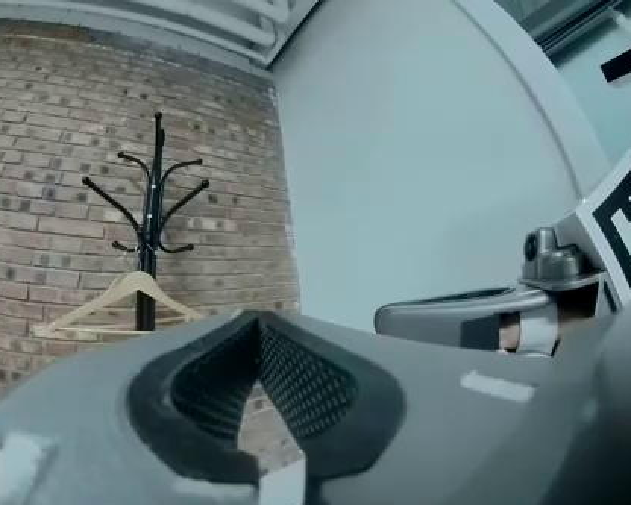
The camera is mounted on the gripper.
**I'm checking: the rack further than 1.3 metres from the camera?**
Nope.

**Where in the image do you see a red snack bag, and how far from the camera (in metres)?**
The camera can't see the red snack bag from here.

